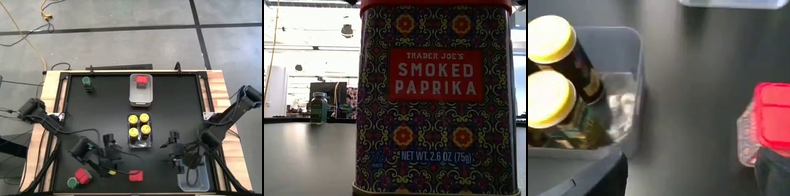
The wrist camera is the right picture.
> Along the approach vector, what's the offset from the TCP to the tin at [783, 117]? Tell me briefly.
10 centimeters.
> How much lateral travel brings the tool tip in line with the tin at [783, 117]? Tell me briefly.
9 centimeters right, approximately.
